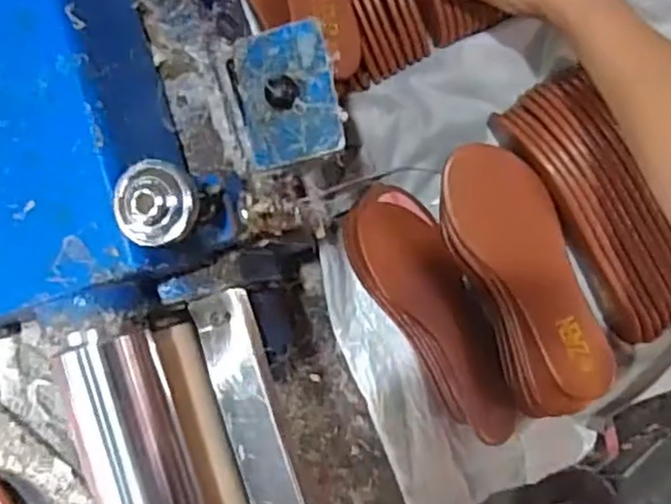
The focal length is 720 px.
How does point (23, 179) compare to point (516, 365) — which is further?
point (516, 365)

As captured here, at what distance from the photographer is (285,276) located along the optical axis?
0.69 meters

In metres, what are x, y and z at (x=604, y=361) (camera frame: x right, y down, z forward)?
(0.222, 0.090, 0.591)

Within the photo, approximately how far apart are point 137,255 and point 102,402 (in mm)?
84

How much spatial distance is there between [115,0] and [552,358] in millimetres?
424

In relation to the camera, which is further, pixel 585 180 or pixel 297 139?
pixel 585 180

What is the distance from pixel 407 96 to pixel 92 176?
34.9 centimetres

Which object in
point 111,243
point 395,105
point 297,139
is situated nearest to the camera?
point 111,243

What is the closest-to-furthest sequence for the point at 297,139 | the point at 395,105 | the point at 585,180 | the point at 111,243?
the point at 111,243 → the point at 297,139 → the point at 585,180 → the point at 395,105

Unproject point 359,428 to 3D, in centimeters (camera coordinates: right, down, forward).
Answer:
(2.3, 16.8, 68.5)

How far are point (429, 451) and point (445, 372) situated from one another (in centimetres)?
9.3

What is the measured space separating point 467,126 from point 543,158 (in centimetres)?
8.4

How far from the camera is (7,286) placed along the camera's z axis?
37.7cm

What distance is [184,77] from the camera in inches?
17.87

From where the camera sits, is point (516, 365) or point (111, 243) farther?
point (516, 365)

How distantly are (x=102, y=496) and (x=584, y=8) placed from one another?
1.376 feet

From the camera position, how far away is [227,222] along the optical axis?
0.40 meters

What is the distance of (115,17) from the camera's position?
1.365 ft

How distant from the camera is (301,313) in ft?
2.28

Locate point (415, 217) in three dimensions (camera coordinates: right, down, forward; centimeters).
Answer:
(7.2, -3.1, 64.2)

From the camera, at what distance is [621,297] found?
596 mm

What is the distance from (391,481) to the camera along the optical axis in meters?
0.68

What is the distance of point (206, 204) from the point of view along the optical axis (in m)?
0.39
